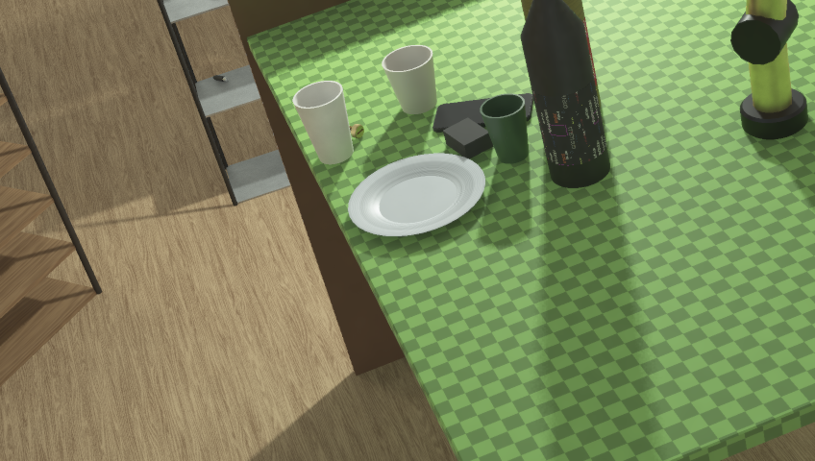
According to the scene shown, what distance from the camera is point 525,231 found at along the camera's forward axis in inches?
79.34

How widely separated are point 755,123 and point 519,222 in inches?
14.28

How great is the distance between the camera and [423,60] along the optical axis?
235.4 cm

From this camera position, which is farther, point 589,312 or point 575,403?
point 589,312

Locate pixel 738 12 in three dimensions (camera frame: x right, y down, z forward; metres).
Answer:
(0.541, -0.357, 2.368)

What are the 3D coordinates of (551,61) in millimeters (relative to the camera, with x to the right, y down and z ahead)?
(194, -227, 1954)

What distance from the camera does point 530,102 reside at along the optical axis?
227.7 centimetres

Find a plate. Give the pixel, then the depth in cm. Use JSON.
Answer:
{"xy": [416, 194], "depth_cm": 214.9}

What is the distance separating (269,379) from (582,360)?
62.77 inches

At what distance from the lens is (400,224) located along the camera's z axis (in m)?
2.092

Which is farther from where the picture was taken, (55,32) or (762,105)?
(55,32)

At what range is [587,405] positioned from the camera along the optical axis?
1.706 metres

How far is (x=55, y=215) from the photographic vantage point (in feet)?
13.404

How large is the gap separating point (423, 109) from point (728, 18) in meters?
0.518

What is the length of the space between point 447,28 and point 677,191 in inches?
27.64

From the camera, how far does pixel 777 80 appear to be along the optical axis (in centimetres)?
201.5

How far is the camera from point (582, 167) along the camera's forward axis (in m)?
2.050
